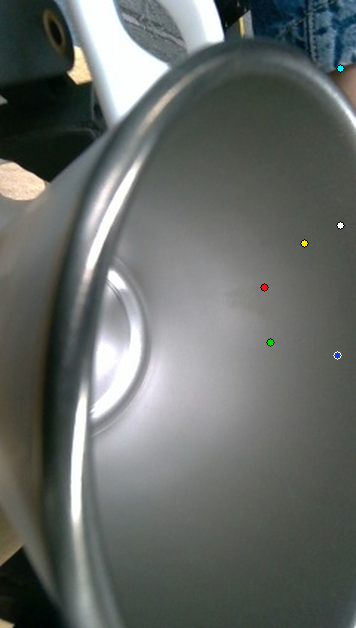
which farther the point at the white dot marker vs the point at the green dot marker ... the point at the green dot marker
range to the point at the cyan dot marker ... 212 millimetres
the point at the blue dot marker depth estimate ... 75 millimetres
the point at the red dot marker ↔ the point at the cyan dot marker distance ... 219 millimetres
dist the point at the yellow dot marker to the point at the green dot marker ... 28 millimetres
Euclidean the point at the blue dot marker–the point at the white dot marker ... 29 millimetres
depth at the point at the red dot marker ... 84 millimetres
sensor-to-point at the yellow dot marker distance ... 70 millimetres
